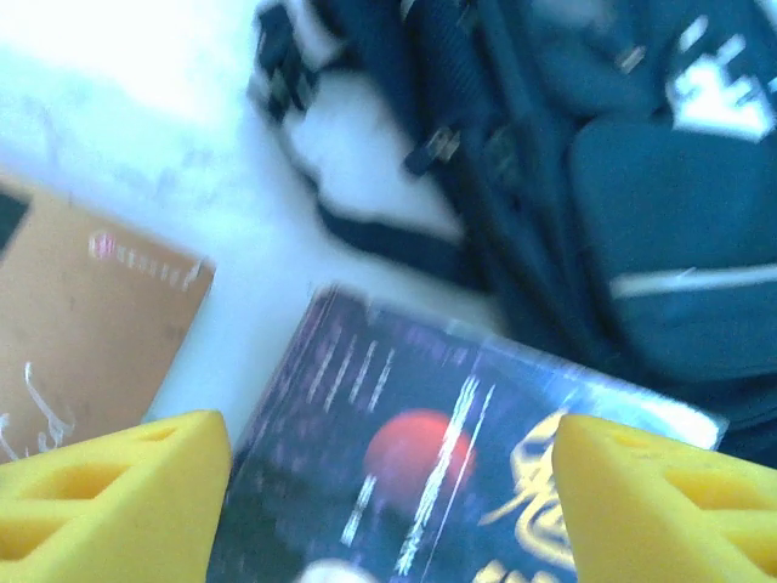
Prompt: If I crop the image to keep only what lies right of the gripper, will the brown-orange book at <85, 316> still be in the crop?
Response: no

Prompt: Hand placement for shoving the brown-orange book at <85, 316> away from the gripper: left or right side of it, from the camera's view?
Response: right

